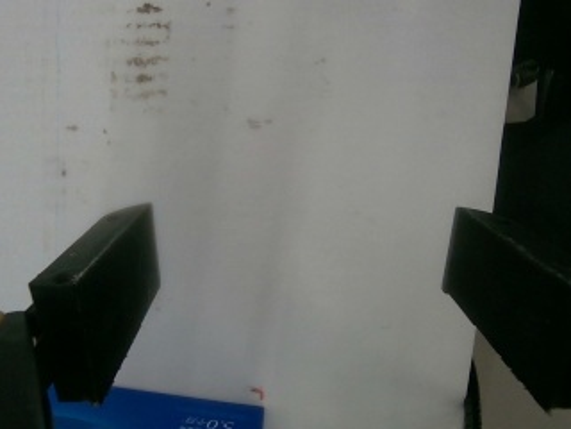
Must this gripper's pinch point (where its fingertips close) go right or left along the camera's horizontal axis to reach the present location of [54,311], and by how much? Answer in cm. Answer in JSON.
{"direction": "left", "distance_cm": 4.4}

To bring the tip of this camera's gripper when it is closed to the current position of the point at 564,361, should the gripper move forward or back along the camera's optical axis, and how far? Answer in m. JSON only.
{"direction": "back", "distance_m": 0.043}

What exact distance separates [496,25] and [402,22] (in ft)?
0.196

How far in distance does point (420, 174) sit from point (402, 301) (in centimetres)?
8.6

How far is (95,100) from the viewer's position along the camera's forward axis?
25.6 centimetres

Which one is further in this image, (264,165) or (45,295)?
(264,165)

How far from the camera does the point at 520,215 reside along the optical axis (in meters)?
0.373

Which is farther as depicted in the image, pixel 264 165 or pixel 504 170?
pixel 504 170

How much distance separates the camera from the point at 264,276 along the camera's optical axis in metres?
0.267

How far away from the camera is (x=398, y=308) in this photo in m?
0.269

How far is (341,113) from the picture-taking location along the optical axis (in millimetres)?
258

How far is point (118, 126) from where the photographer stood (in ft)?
0.845

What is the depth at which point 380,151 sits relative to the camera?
10.23 inches

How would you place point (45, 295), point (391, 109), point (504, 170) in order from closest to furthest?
point (45, 295) → point (391, 109) → point (504, 170)

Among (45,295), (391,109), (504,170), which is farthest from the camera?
(504,170)

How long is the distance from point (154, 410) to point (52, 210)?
15.6cm

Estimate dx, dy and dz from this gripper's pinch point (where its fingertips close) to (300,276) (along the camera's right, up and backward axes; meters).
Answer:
(0.007, -0.035, -0.153)

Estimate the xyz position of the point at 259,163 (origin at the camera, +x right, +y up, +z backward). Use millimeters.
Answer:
(-18, 34, -260)

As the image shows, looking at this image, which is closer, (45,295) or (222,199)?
(45,295)

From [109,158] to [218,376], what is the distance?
171 mm

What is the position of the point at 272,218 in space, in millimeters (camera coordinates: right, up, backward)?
(-9, -3, -263)

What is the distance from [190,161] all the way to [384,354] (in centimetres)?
18.8

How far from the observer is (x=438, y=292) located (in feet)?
0.881

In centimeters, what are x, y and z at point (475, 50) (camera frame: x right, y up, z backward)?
(12.2, 10.5, -25.5)

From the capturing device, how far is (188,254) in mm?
265

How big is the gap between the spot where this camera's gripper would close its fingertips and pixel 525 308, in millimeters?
58

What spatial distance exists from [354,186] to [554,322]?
7.60 inches
